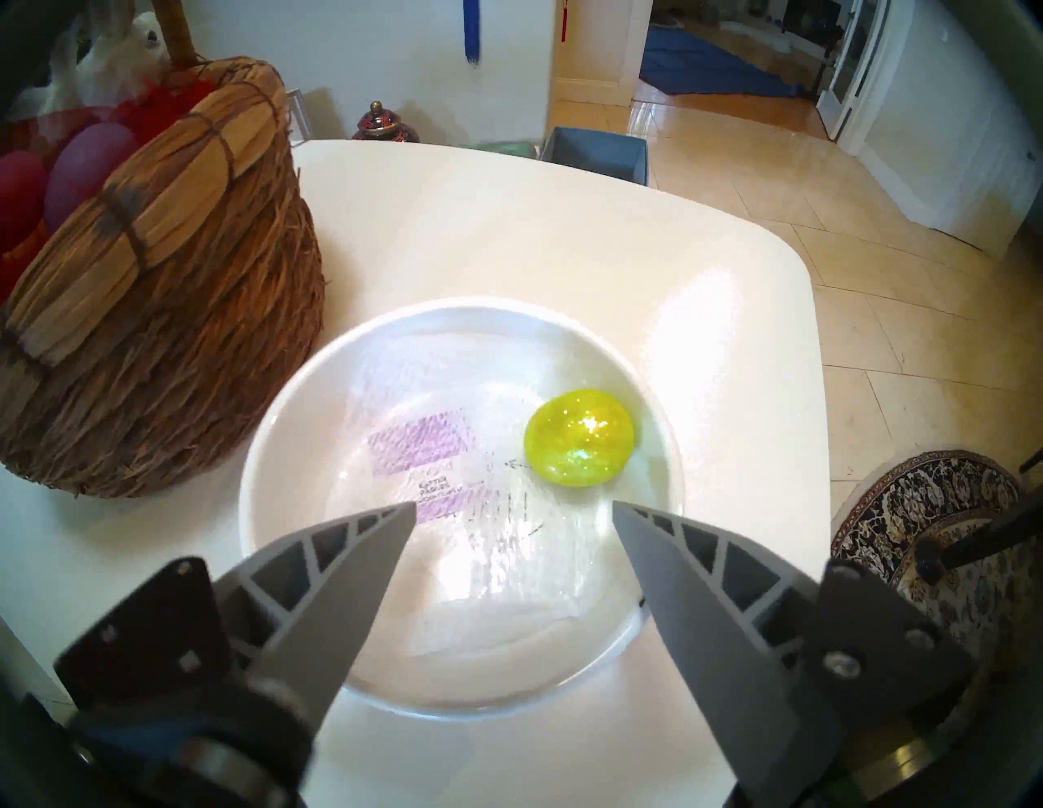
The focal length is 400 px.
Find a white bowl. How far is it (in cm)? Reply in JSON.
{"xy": [294, 407], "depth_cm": 13.6}
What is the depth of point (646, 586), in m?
0.098
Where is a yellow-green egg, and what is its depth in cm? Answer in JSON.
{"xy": [577, 438], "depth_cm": 13.2}
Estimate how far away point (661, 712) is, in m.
0.127
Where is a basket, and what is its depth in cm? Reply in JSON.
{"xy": [169, 317], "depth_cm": 11.1}
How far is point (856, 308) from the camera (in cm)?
134.0
